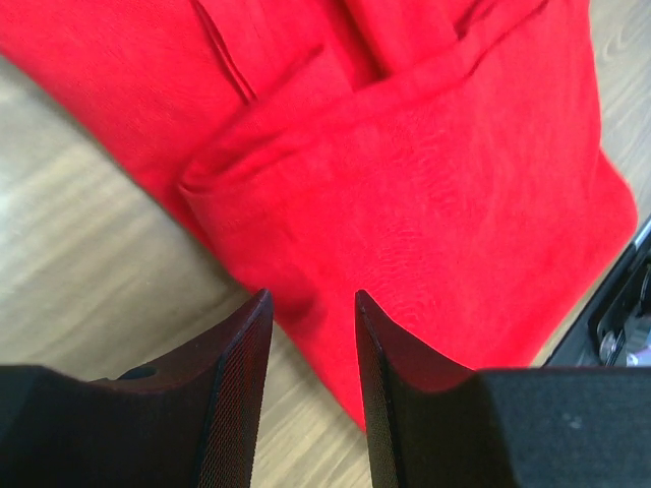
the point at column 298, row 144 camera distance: 5.9 in
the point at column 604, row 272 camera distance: 14.5 in
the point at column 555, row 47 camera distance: 9.1 in
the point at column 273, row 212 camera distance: 5.8 in
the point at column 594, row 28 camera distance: 11.2 in
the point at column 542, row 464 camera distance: 1.1 in
